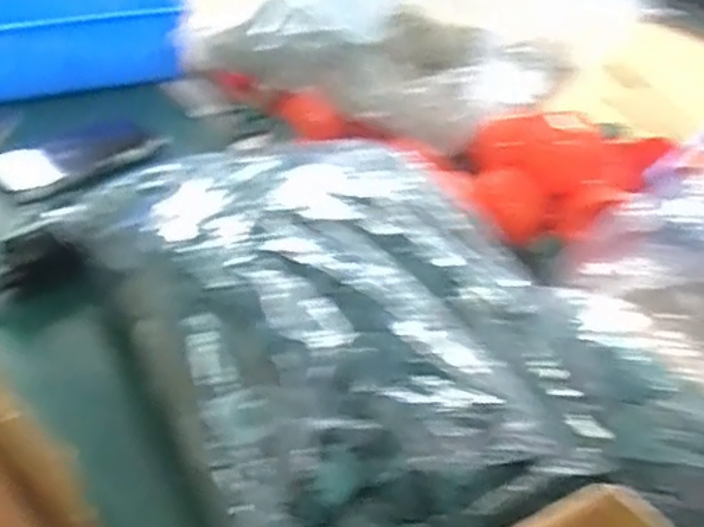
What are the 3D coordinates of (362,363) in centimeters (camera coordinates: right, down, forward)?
(0.5, 5.2, 42.2)

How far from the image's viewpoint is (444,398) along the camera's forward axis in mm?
426

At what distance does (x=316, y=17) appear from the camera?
0.732 meters

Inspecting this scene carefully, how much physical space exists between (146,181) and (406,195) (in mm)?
182

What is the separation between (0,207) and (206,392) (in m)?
0.376

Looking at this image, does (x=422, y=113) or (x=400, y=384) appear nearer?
(x=400, y=384)

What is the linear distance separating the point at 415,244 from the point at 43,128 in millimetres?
469

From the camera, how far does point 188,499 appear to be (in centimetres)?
41.3

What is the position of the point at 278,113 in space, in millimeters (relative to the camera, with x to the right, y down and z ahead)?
(-68, -139, 762)

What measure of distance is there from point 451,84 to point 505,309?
251mm

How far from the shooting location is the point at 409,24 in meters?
0.744

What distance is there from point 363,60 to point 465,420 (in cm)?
39.7

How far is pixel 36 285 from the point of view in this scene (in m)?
0.580

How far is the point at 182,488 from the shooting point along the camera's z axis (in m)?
0.418

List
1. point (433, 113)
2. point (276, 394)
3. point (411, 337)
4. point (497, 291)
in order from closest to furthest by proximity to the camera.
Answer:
point (276, 394) < point (411, 337) < point (497, 291) < point (433, 113)

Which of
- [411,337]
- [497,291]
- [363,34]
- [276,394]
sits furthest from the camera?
[363,34]

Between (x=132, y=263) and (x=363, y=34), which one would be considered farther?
(x=363, y=34)

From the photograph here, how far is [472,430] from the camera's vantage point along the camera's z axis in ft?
1.389

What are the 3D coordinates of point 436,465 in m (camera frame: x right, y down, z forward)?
(0.043, 0.104, 0.414)

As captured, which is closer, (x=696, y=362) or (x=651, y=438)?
(x=651, y=438)

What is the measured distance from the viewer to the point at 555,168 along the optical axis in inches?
25.35

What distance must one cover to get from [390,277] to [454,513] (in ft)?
0.441

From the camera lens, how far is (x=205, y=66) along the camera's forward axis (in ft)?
2.960
